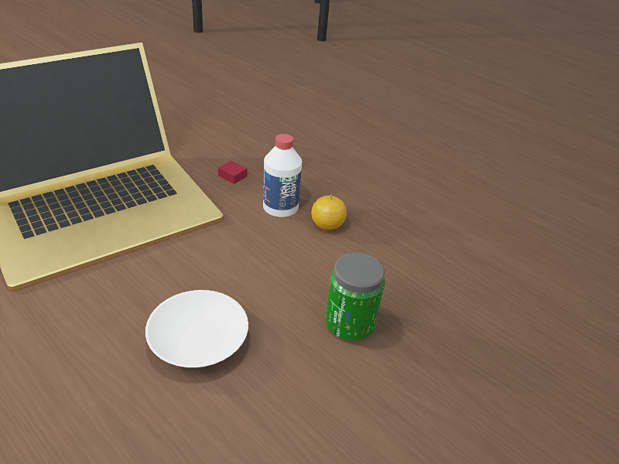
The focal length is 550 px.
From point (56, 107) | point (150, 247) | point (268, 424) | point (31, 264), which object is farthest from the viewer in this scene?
point (56, 107)

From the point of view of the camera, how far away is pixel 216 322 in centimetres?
78.9

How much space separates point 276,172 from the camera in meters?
0.94

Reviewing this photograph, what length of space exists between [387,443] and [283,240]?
395mm

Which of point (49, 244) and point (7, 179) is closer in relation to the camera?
point (49, 244)

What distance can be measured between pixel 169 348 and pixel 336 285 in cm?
24.1

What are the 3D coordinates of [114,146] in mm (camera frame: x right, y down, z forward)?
(-372, -163, 1052)

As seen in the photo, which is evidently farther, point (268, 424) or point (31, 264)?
point (31, 264)

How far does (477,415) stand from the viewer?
0.70 m

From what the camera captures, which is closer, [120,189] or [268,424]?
[268,424]

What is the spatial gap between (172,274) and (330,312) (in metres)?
0.27

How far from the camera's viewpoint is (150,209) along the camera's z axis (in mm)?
968

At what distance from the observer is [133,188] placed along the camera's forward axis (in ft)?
3.32

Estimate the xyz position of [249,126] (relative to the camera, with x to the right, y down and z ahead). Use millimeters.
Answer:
(-136, -240, 1251)

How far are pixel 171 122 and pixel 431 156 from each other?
584 millimetres

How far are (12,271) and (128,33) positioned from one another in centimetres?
104.0

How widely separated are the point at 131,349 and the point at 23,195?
1.355 feet

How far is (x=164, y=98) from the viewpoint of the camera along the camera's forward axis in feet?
4.35

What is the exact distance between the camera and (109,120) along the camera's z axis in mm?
1038

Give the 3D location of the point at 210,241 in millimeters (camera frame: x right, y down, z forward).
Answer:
(-168, 16, 931)

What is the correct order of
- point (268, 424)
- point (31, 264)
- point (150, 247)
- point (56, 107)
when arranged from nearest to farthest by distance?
1. point (268, 424)
2. point (31, 264)
3. point (150, 247)
4. point (56, 107)

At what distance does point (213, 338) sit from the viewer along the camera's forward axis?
766mm

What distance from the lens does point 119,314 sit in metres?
0.79
